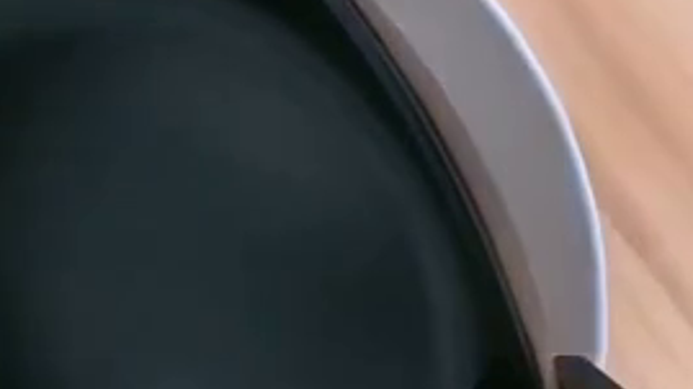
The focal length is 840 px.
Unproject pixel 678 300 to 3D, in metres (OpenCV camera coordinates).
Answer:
(0.077, 0.024, 0.184)

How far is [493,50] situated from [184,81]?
0.226 feet

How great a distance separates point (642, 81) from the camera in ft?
0.602

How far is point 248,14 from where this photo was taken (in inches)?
5.29

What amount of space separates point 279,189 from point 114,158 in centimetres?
2.8

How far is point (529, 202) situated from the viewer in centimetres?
17.5

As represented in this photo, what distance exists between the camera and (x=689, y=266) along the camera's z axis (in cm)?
18.3

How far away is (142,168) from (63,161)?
0.046ft

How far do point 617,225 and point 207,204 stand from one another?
9.6cm

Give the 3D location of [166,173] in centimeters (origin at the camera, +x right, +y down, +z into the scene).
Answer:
(-2.8, -0.3, 14.2)

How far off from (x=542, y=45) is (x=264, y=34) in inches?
3.12

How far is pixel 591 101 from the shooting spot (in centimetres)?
18.6

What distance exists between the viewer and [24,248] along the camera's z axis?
15.1 centimetres

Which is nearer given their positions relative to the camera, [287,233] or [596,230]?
[287,233]

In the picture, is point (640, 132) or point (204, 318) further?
point (640, 132)

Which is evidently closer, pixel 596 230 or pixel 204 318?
pixel 204 318

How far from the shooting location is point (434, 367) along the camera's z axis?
0.425 feet

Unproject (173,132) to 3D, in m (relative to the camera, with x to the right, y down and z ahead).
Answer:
(-0.027, -0.010, 0.140)

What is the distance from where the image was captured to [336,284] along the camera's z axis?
13.4 cm

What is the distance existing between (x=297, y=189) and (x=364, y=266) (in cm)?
1.6

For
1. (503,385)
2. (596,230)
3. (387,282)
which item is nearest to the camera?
(503,385)

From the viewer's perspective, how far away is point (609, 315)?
18.8 cm

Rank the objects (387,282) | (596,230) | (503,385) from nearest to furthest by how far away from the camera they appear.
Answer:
(503,385)
(387,282)
(596,230)
